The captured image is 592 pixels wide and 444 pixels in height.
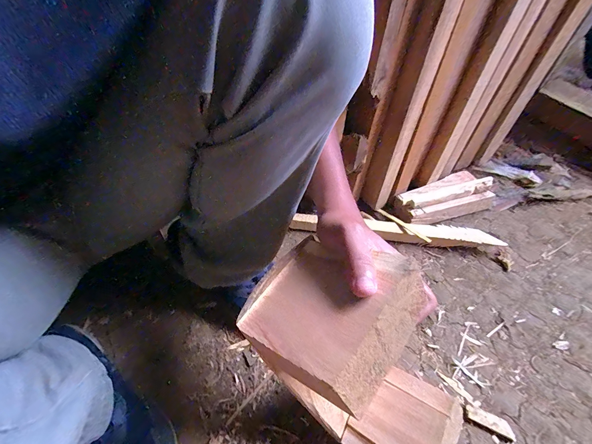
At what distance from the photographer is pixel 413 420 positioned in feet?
1.096

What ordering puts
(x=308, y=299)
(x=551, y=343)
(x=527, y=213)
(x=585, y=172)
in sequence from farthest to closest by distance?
(x=585, y=172), (x=527, y=213), (x=551, y=343), (x=308, y=299)

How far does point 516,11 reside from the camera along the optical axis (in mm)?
458

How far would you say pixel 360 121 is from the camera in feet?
1.629

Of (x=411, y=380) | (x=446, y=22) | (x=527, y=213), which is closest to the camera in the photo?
(x=411, y=380)

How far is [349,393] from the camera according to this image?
185mm

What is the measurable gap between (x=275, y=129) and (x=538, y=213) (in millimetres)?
681

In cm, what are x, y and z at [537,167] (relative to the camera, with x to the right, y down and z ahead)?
(58.4, -13.1, 70.6)

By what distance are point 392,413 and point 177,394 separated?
30.6 centimetres

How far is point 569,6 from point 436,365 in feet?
2.122

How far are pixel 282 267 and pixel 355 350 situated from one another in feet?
0.377

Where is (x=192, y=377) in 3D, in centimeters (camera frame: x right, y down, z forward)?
(-16.0, 24.1, 45.1)

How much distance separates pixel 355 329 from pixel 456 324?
385 millimetres

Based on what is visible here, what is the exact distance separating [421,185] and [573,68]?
0.701 m

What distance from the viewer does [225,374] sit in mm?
455

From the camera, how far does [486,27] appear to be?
0.453 metres

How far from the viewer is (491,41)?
46.5 cm

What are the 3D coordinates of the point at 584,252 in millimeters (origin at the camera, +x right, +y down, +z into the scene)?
(557, 59, 563)

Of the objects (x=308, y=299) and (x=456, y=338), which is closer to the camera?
(x=308, y=299)

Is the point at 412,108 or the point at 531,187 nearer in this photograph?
the point at 412,108

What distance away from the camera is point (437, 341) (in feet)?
1.548

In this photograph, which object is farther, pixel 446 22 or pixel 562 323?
pixel 562 323

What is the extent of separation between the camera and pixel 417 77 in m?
0.455
